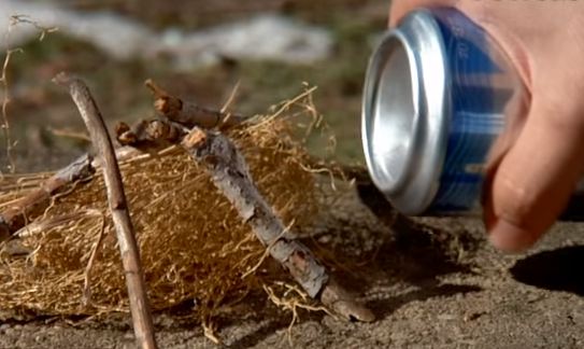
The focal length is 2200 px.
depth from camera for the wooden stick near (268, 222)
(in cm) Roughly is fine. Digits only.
76
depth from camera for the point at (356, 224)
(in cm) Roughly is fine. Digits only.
86
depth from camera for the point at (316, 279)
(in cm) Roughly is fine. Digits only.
76
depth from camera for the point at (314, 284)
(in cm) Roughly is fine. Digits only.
76
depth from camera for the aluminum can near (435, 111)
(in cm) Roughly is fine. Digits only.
68
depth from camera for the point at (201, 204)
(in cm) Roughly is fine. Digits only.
78
